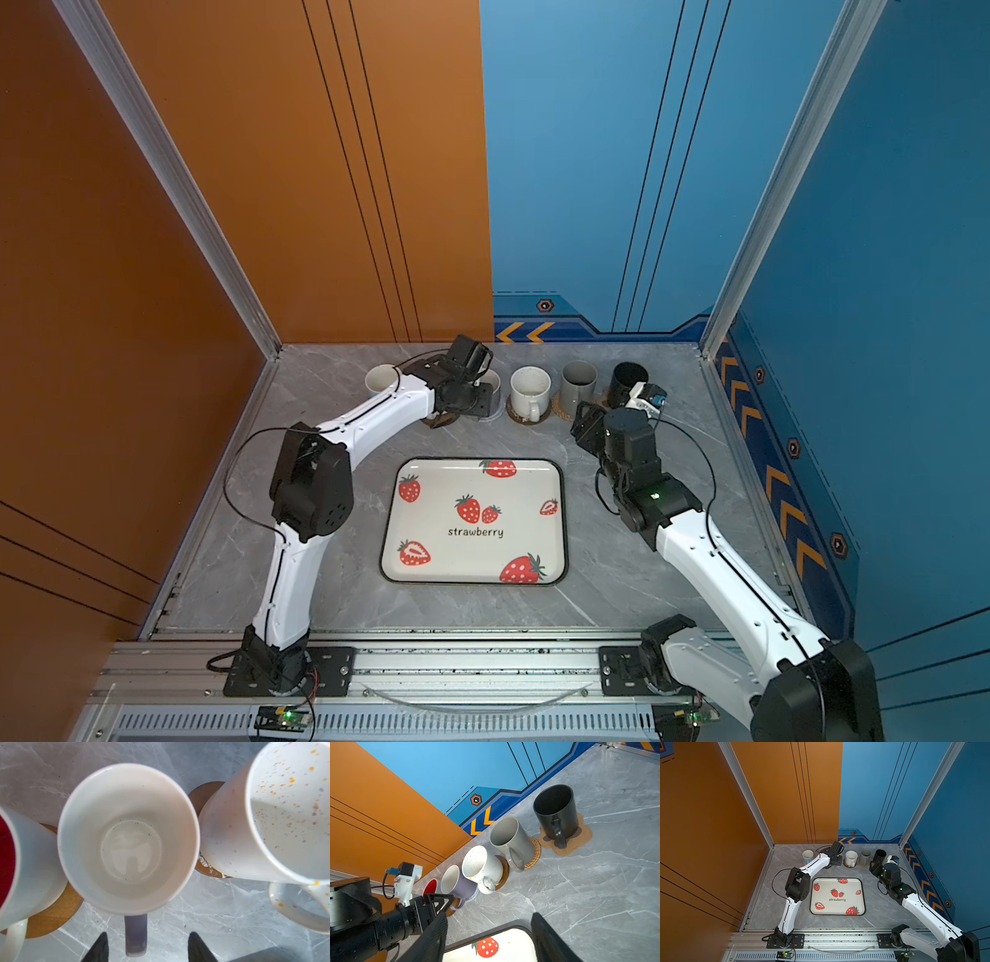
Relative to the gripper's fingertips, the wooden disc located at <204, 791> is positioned 0.069 m to the right, 0.057 m up and 0.142 m forward.
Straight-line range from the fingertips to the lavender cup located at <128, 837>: 0.114 m.
